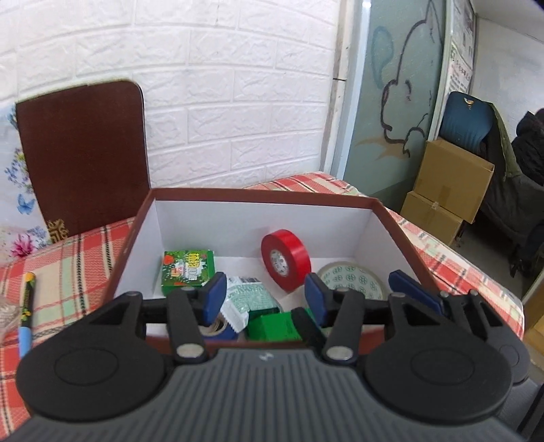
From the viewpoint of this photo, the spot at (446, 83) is 0.967 m away.
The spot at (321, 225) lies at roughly 0.315 m from the camera.
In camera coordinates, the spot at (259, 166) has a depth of 0.572 m.
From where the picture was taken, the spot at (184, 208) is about 0.281 m away.
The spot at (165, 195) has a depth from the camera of 0.272 m.
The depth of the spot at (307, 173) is 0.689 m.
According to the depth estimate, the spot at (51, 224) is 0.305 m from the camera.
